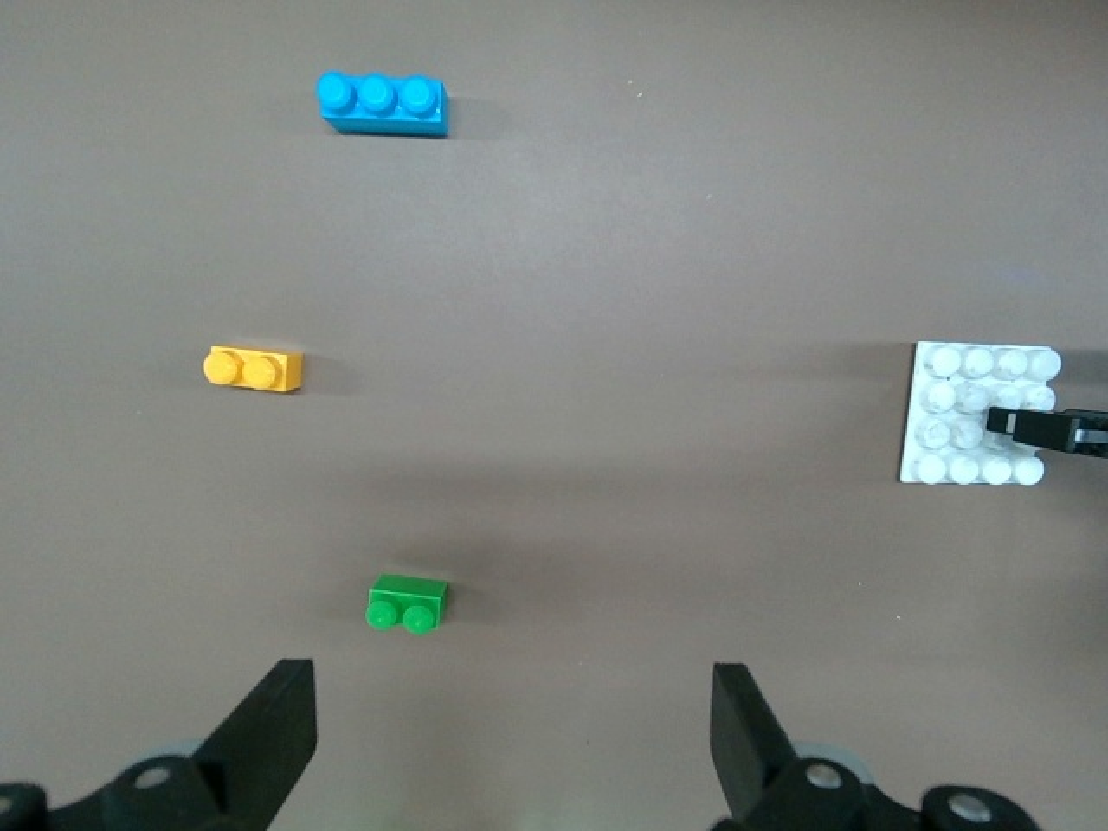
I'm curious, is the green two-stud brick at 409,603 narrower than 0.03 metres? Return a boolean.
False
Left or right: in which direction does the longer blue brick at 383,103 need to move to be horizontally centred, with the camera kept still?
right
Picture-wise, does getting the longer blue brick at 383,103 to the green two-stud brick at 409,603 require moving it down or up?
down
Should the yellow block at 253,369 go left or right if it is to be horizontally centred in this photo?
right
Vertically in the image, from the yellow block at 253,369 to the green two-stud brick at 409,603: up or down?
down
